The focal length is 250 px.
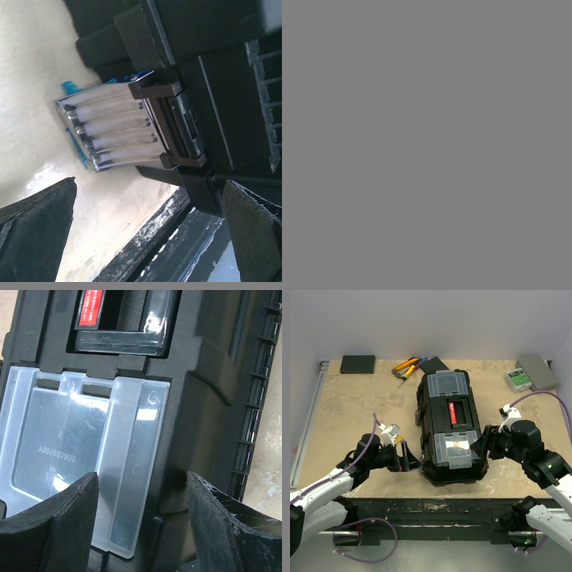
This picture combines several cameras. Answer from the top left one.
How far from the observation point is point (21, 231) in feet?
0.299

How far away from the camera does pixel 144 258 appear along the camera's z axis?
270mm

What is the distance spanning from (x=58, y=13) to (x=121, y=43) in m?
0.072

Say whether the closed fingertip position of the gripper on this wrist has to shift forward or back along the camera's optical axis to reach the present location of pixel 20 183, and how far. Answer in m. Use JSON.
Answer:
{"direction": "forward", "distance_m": 0.032}

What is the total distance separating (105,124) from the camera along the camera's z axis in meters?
0.176

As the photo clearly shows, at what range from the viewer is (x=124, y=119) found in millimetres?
164

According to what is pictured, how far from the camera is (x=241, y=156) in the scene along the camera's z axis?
5.22 inches

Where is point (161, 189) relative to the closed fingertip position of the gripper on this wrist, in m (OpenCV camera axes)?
(0.020, 0.030, 0.138)

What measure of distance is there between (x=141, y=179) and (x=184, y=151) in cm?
12.5

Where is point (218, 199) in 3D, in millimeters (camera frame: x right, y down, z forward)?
(47, 36, 153)

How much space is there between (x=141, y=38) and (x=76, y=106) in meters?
0.076

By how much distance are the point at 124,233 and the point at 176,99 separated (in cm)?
16.9

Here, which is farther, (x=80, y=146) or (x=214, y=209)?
(x=80, y=146)

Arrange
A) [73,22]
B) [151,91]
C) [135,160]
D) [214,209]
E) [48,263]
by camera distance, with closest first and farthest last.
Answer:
[48,263], [151,91], [214,209], [135,160], [73,22]

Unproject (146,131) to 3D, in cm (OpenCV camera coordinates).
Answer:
(0.3, -0.6, 16.0)

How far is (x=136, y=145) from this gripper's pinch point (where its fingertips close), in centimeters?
3.2

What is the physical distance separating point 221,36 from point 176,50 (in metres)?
0.023

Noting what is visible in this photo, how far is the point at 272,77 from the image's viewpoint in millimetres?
111

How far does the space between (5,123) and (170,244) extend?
21.8cm

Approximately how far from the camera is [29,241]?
97mm

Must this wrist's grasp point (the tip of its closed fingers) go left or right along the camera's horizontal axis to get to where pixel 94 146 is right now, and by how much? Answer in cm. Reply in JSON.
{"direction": "left", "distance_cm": 3.7}

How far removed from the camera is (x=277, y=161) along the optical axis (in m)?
0.129

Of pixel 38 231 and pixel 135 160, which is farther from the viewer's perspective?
pixel 135 160

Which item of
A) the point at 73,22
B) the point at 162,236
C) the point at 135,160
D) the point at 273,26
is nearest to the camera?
the point at 273,26

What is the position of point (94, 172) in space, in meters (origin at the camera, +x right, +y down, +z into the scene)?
(-0.040, 0.027, 0.223)

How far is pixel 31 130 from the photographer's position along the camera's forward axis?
18.4cm

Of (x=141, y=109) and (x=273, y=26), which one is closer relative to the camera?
(x=273, y=26)
